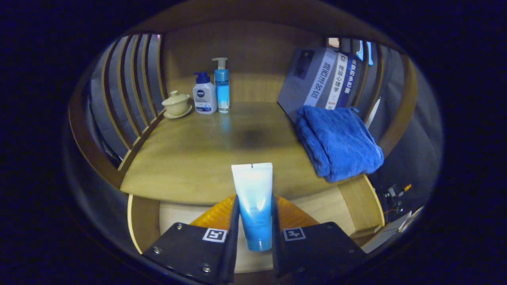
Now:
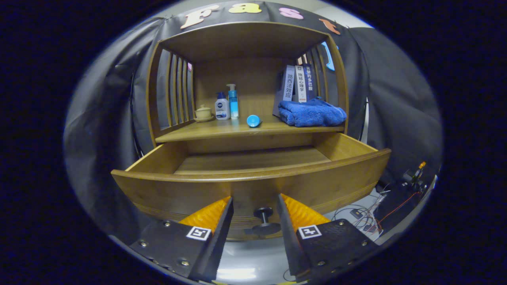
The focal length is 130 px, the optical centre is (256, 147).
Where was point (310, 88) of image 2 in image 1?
[347, 91]
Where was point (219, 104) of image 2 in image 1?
[200, 92]
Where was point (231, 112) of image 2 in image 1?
[218, 102]
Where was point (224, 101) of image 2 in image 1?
[208, 87]
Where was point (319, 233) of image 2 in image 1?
on the gripper
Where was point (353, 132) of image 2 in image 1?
hidden
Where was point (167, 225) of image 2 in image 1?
on the gripper
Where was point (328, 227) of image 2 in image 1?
on the gripper
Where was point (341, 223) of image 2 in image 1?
on the gripper
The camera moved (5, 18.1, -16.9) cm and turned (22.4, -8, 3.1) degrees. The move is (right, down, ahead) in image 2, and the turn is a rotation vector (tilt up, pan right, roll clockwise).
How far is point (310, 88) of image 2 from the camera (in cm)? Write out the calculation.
In image 1: (347, 91)
Lens distortion: too large to triangulate
Depth ≈ 42.6 cm
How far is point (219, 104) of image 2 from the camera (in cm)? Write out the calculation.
In image 1: (200, 92)
Lens distortion: too large to triangulate
Depth ≈ 50.8 cm
